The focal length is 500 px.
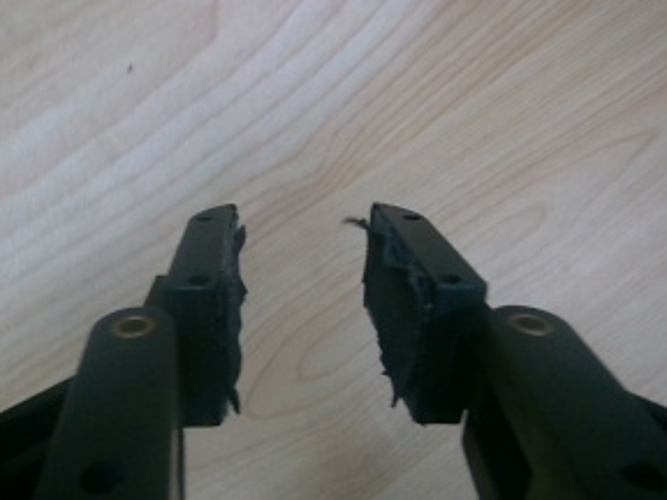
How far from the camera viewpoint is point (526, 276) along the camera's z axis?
0.178m

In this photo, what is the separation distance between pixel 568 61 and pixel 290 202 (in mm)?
107

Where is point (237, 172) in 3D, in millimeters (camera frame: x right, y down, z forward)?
(-33, -27, 172)

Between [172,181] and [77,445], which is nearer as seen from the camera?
[77,445]

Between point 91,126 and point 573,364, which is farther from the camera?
point 91,126

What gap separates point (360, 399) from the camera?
16.9 cm

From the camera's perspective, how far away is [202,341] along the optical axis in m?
0.079

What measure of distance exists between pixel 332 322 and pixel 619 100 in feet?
0.407

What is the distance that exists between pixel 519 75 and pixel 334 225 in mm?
82

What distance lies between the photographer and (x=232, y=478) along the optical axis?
0.166 metres

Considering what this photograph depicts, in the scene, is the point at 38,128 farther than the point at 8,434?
Yes

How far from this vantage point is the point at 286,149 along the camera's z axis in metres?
0.174

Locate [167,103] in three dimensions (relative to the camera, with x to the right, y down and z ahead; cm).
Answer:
(-5.8, -5.1, 17.0)

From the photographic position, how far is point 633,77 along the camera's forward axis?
186mm

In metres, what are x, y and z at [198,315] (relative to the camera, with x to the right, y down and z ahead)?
(-0.022, 0.011, 0.078)

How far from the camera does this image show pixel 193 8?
0.566 ft

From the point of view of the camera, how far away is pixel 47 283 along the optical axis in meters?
0.163

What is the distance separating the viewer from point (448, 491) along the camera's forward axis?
0.174 m

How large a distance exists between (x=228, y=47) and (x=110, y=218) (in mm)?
72

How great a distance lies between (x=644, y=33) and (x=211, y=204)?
16.0 centimetres

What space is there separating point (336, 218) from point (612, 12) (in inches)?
4.68
